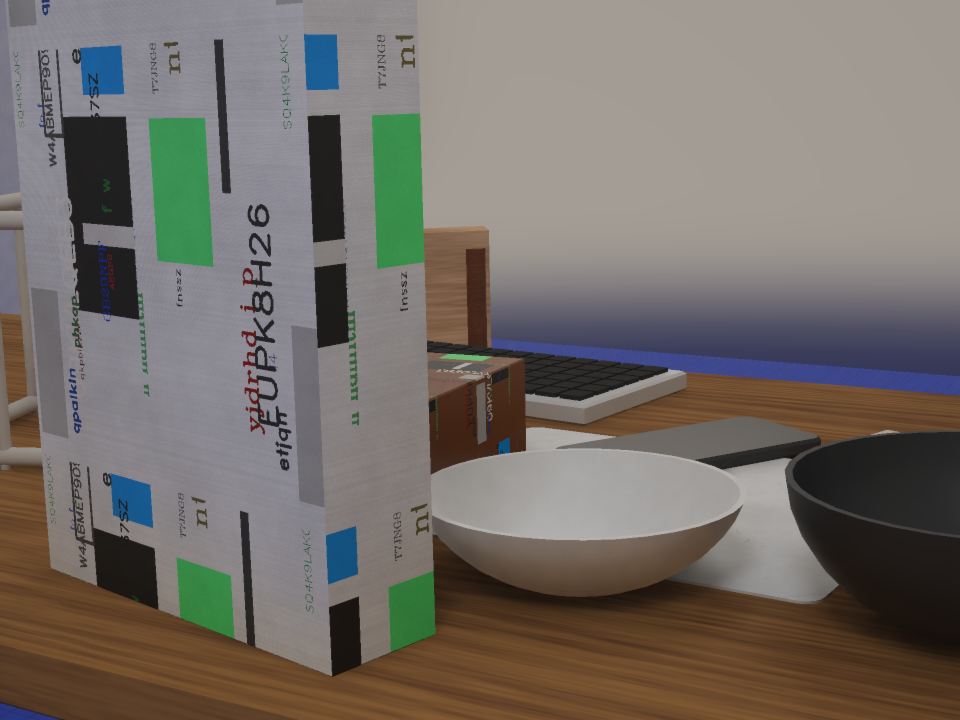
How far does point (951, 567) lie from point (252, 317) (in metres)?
0.263

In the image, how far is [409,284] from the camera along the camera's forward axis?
53.9 cm

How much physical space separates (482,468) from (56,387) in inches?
7.75

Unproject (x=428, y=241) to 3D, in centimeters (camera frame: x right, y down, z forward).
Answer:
(-7.2, -16.5, 201.6)

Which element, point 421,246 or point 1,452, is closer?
point 421,246

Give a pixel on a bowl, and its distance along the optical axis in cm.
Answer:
(583, 510), 68.6 cm

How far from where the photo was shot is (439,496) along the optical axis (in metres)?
0.654

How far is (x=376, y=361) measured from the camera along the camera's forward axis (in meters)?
0.531

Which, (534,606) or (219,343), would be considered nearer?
(219,343)

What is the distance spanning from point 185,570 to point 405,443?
0.113m

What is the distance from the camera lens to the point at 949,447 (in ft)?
2.103

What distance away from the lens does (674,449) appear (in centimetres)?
81.4

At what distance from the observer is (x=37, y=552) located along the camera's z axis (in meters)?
0.686

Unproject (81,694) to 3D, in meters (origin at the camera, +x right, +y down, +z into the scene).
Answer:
(-0.153, 0.129, 0.558)

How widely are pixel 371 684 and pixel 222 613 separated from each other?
81mm

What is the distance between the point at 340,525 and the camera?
1.729 ft

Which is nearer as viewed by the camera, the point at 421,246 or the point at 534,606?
the point at 421,246

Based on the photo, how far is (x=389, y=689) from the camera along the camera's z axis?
20.52 inches
